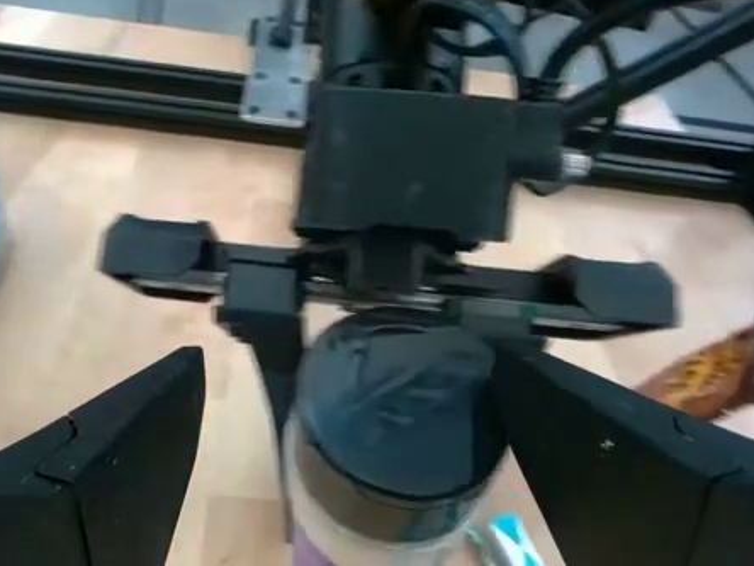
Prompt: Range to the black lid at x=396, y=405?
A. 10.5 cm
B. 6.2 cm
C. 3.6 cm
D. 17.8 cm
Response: A.

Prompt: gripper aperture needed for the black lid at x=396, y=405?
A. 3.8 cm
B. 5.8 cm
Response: A.

